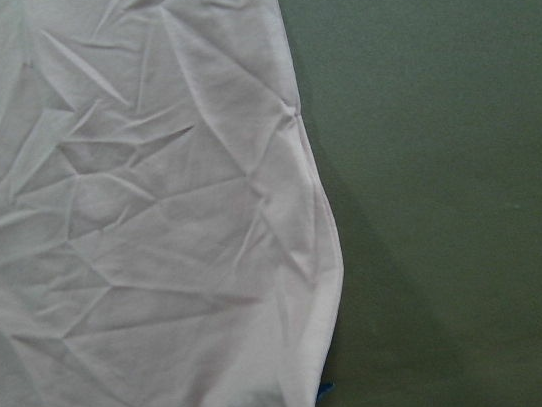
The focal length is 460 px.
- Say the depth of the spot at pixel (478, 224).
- About 18.6 centimeters
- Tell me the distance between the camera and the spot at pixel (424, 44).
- About 19.3 centimeters
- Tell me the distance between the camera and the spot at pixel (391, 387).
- About 18.3 centimeters
